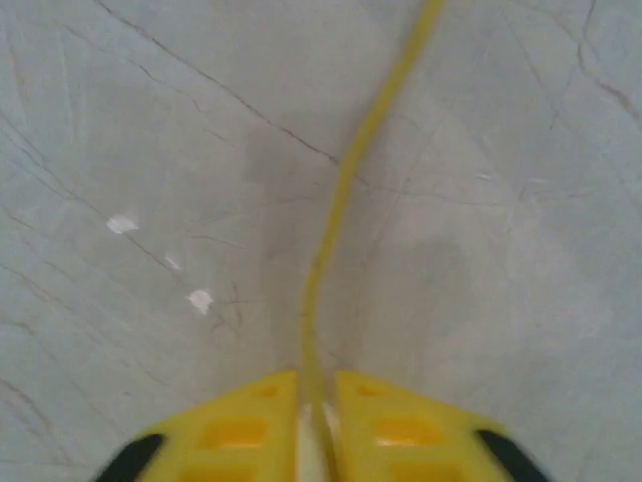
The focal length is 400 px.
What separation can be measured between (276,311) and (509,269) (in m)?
0.053

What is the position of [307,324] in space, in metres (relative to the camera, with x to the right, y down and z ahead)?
(-0.002, 0.019, 0.090)

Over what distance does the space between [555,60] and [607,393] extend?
0.254 ft

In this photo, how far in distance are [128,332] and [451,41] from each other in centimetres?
9.4

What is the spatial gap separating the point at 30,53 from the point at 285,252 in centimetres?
6.5

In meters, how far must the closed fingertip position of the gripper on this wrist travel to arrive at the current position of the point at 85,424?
0.058

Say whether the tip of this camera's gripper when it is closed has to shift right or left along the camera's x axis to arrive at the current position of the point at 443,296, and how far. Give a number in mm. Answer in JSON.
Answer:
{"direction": "right", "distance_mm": 28}

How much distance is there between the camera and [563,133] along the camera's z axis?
81 mm

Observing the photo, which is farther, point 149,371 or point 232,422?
point 149,371

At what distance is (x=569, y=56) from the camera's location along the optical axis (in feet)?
0.257

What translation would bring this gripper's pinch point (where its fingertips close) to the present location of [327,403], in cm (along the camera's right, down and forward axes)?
(0.2, 0.3, 0.1)

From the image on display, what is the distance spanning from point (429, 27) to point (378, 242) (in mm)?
44

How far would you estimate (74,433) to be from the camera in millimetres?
96

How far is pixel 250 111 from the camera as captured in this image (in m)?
0.081

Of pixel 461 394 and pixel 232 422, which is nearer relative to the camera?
pixel 232 422

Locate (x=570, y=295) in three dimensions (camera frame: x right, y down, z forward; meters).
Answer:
(0.058, 0.012, 0.089)

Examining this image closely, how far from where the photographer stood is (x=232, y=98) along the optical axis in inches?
3.16

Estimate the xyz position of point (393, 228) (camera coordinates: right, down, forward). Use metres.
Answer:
(0.017, -0.003, 0.085)

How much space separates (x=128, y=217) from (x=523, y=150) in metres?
0.085

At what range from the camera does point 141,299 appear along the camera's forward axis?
0.089m

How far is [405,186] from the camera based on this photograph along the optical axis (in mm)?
84

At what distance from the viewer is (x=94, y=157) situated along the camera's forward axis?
3.25 inches

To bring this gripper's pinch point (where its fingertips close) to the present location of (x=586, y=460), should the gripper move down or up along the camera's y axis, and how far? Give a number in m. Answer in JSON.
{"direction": "down", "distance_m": 0.019}

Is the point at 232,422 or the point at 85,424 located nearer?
the point at 232,422

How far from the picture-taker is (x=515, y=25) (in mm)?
77
